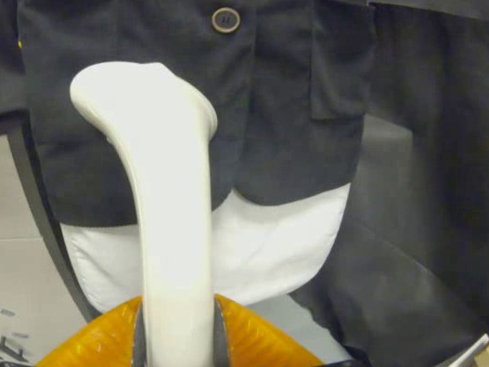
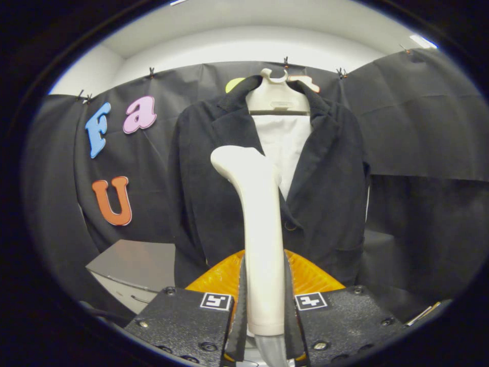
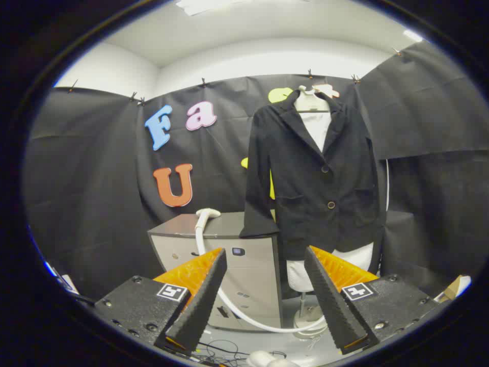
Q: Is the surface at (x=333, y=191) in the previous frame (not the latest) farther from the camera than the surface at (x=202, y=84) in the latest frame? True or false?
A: false
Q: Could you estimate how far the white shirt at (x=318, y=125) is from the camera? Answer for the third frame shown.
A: about 13.5 in
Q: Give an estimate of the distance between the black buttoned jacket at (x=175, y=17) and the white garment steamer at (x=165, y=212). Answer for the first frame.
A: about 6.7 in
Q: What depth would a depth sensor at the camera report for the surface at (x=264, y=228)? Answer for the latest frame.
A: about 13.2 in
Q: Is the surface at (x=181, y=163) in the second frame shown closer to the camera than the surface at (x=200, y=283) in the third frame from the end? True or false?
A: false
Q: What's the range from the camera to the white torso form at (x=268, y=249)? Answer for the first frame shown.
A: about 13.7 in
